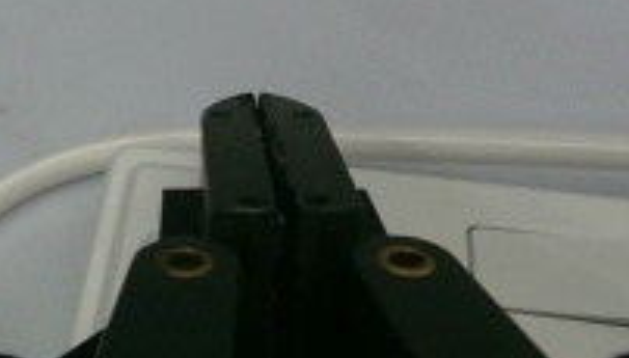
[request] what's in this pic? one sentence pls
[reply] A black gripper with its jaws together is in front of a flat white panel-like object, with a white cable behind it on a pale surface.
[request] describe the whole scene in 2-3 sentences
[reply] A dark two-jaw gripper with brass-coloured rings at its joints reaches in from the bottom of the frame. Beyond it is a flat white object with a rounded corner and a rectangular outline on its face. A white cable or tube curves across behind it on a plain light grey surface.
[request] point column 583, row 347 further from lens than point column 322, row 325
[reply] yes
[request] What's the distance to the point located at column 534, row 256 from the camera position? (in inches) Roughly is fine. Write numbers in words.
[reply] five inches
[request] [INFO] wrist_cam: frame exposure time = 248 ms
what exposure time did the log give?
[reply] The log gives an exposure time of 248 ms.
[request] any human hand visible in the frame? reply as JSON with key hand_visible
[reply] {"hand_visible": false}
